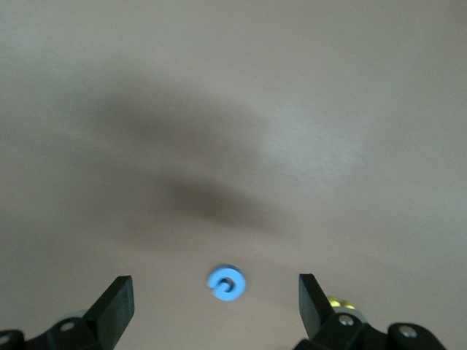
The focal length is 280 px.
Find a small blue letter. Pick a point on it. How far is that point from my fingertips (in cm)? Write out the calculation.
Where the fingertips would meet: pixel (216, 278), depth ≈ 16.4 cm
Small blue letter: pixel (226, 282), depth ≈ 25.8 cm
Ahead = object depth − fingertip depth = 25.8 − 16.4 = 9.4 cm
Right of the fingertips ≈ 0.3 cm
Down from the fingertips ≈ 3.8 cm
Straight-line distance = √(ahead² + right² + down²) = √(9.4² + 0.3² + 3.8²) = 10.1 cm
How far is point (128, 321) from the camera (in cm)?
14.3
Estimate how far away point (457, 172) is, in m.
0.25
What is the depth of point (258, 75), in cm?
23.5
